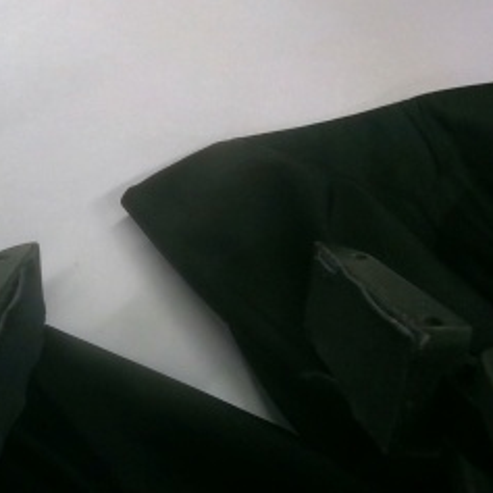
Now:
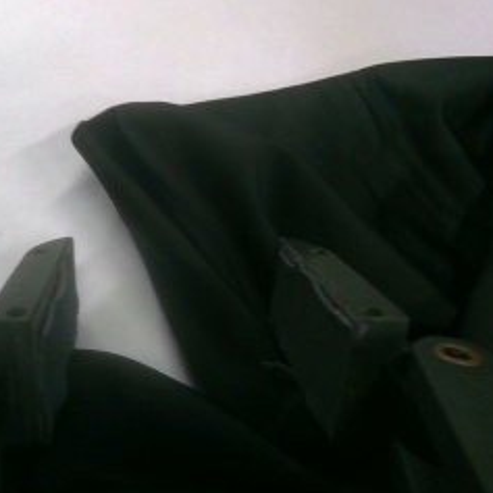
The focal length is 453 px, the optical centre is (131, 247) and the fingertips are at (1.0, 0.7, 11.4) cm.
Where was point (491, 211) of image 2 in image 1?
out of view
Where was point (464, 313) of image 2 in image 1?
out of view
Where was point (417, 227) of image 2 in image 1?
[477, 258]
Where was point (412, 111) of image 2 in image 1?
[469, 138]
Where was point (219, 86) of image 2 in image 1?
[273, 118]
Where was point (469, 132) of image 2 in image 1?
out of view
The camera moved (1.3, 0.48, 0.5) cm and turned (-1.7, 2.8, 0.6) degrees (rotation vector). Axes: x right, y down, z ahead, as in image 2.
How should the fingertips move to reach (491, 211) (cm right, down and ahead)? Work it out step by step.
Same point in image 1: out of view, so can't triangulate
Estimated depth ≈ 16.6 cm
Right of the camera ≈ 13.4 cm
Down from the camera ≈ -1.4 cm
Offset = (right, down, depth) - fingertips = (13.4, -1.4, 16.6) - (1.0, 0.7, 11.4) = (12.4, -2.1, 5.2) cm
Between the fingers? no
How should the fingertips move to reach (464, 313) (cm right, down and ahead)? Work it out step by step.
Same point in image 1: out of view, so can't triangulate
Estimated depth ≈ 13.6 cm
Right of the camera = (x - centre x) · depth / focal length = (464 - 131) · 13.6 / 453 = 10.0 cm
Down from the camera = (y - centre y) · depth / focal length = (313 - 247) · 13.6 / 453 = 2.0 cm
Offset = (right, down, depth) - fingertips = (10.0, 2.0, 13.6) - (1.0, 0.7, 11.4) = (9.0, 1.3, 2.2) cm
Between the fingers? no
